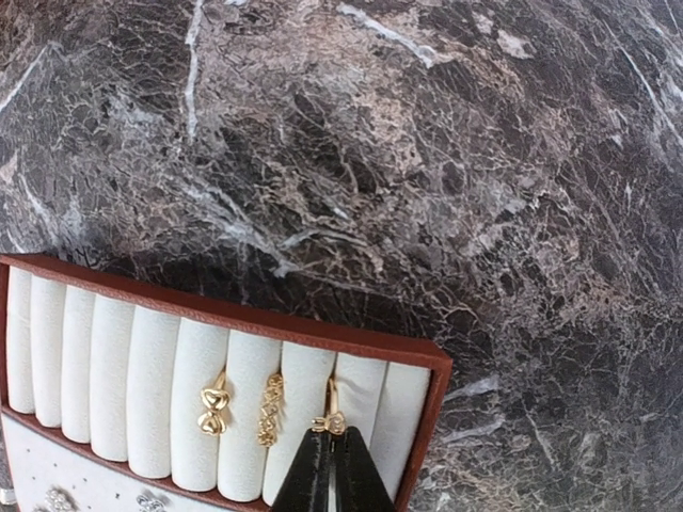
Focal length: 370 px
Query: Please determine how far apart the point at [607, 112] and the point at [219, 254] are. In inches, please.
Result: 6.3 inches.
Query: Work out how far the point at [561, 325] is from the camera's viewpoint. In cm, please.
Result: 11.3 centimeters.
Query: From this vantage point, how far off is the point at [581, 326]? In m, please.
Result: 0.113 meters.
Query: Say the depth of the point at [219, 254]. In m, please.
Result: 0.116 meters.
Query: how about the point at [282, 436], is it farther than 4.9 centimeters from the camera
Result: Yes.
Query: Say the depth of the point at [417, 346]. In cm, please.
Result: 9.9 centimeters.
